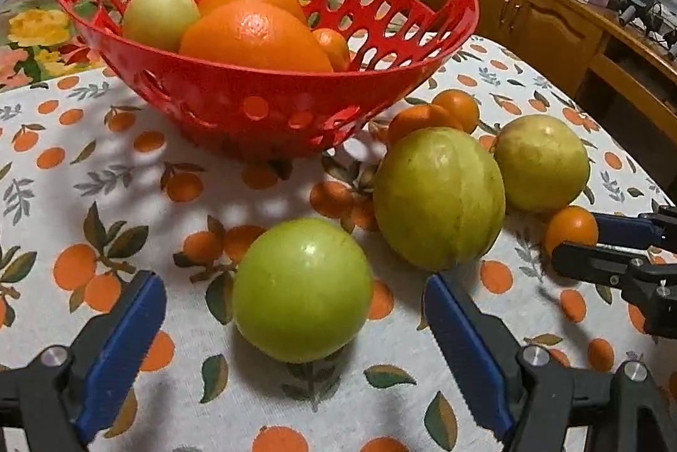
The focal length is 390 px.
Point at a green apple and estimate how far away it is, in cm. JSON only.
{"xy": [302, 294], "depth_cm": 11.9}
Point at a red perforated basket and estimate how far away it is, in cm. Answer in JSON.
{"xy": [236, 110], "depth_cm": 15.1}
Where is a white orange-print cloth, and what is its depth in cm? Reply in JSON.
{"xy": [2, 224], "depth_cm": 17.3}
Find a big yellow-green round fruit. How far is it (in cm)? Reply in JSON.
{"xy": [438, 187], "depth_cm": 14.8}
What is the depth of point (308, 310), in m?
0.118
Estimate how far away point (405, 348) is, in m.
0.150
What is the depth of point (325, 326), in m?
0.120
